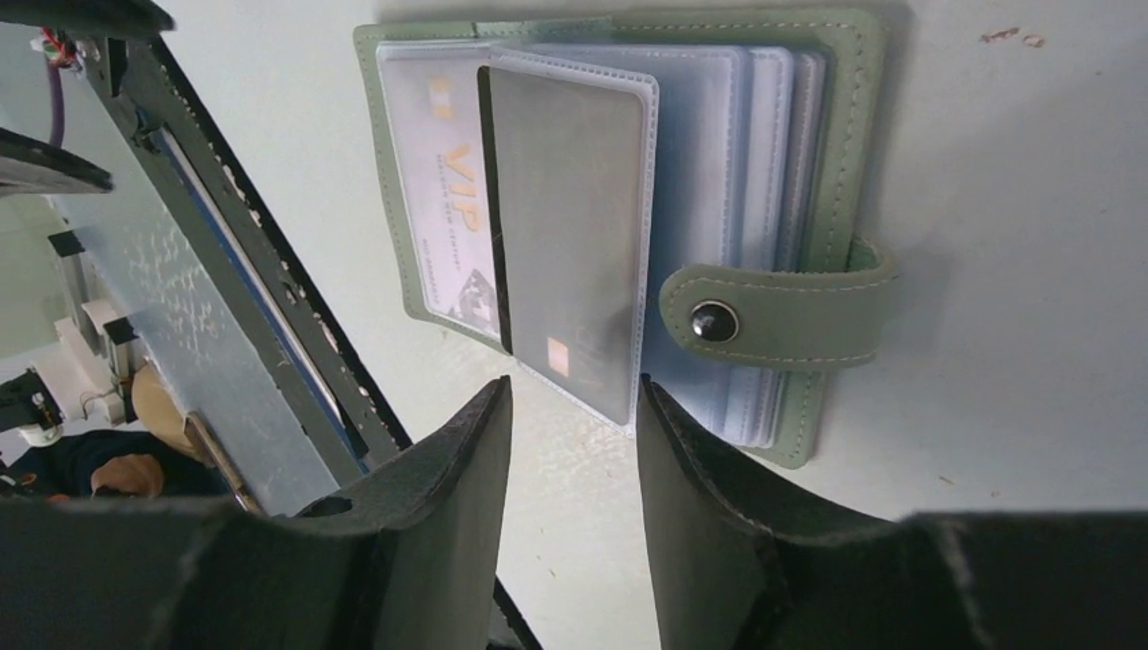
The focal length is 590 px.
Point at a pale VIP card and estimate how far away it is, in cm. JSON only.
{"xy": [428, 73], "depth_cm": 16.7}
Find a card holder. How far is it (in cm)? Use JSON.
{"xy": [807, 312], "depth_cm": 10.8}
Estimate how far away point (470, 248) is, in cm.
18.8
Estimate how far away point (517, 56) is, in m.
0.136
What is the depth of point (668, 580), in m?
0.097
